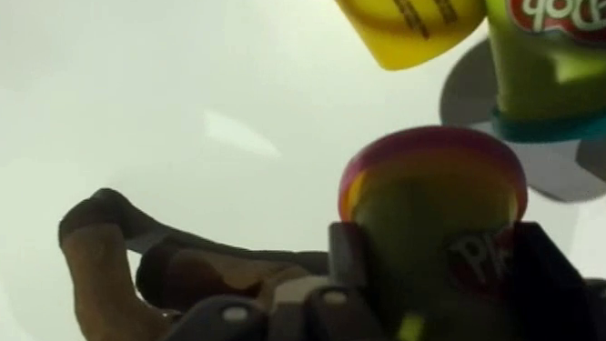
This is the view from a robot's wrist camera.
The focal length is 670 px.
- the teal-lidded green tub @ (571,51) range from camera (centimeters): 17
- the point at (207,27) range from camera (centimeters): 26
- the point at (212,203) range from camera (centimeters): 30
